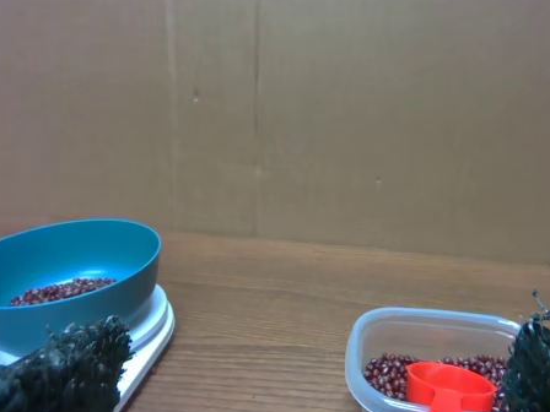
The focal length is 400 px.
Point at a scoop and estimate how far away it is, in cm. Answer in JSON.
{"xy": [443, 392], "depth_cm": 27.1}
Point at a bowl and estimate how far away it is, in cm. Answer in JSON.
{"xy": [95, 248], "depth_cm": 44.3}
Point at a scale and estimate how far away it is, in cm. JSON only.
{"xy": [151, 328], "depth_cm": 37.3}
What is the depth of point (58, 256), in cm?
42.7
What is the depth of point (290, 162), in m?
0.625
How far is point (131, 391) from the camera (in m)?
0.333
